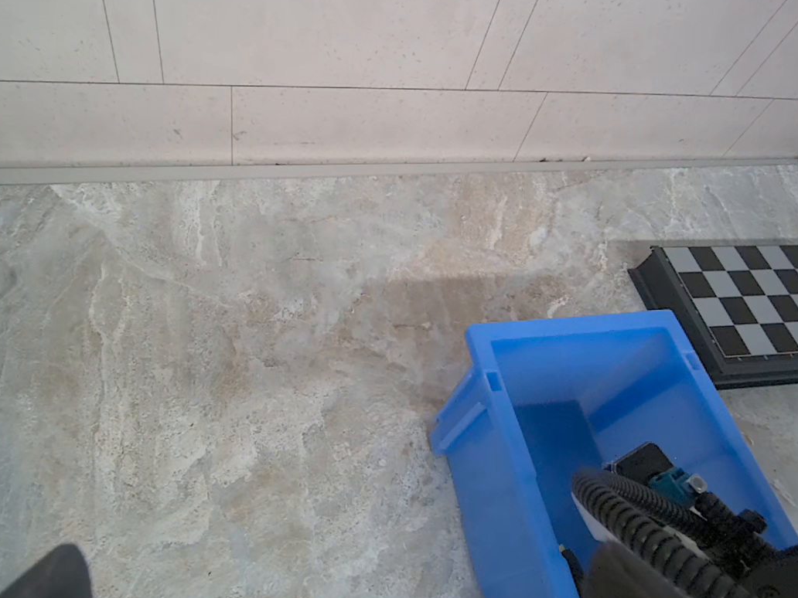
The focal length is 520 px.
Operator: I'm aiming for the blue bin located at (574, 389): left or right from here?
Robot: right
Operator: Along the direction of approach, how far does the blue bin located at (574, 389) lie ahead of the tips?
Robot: approx. 26.2 centimeters
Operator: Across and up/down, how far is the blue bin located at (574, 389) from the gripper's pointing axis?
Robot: right by 18.1 centimeters and down by 19.3 centimeters
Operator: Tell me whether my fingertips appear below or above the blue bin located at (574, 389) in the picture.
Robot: below
